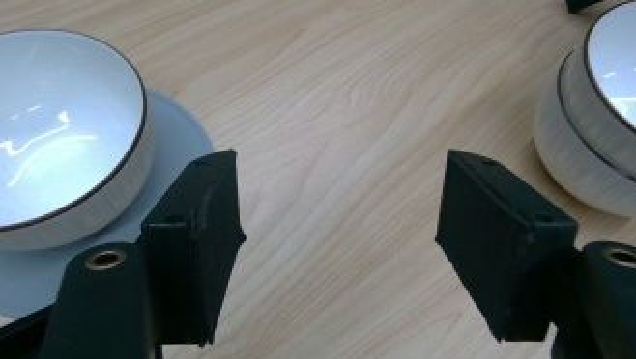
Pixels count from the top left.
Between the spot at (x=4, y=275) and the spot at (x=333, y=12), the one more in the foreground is the spot at (x=4, y=275).
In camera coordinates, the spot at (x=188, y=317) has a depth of 0.081 metres.
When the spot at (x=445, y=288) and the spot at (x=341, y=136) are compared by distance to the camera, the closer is the spot at (x=445, y=288).
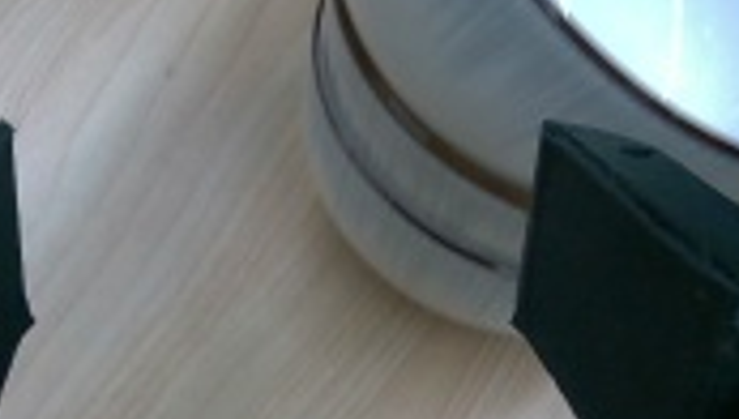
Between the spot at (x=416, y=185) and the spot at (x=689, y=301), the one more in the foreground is the spot at (x=689, y=301).
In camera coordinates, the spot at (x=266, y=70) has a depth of 0.288 metres.
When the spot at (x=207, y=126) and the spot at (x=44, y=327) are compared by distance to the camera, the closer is the spot at (x=44, y=327).
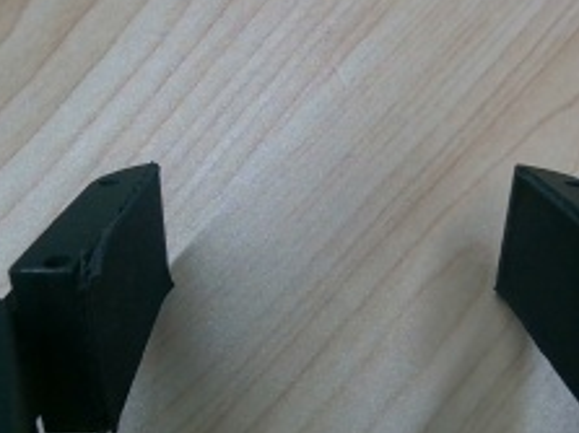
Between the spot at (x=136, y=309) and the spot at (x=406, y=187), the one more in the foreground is the spot at (x=136, y=309).
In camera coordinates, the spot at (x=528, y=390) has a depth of 0.096 metres.
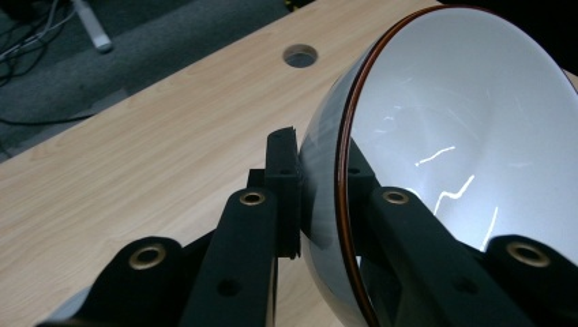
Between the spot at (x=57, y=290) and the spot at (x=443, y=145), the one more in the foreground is the spot at (x=443, y=145).
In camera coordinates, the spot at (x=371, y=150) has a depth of 0.160 metres.
